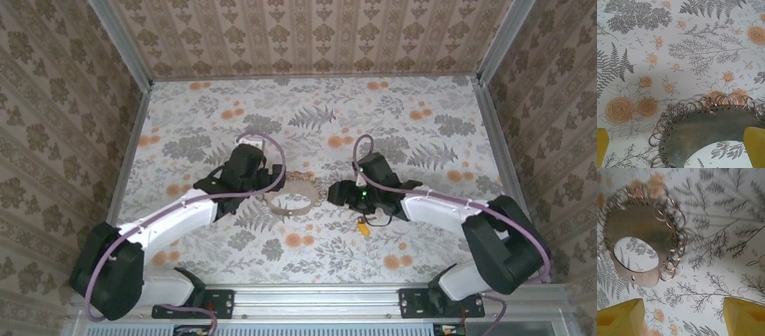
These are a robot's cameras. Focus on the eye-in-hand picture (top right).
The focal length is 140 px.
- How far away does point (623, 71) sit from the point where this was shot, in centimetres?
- 22 centimetres.
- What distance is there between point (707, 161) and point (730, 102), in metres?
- 0.09 metres.
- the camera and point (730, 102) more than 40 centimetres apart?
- No.
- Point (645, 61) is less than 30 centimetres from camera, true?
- Yes.
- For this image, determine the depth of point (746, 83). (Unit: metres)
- 0.24 metres.
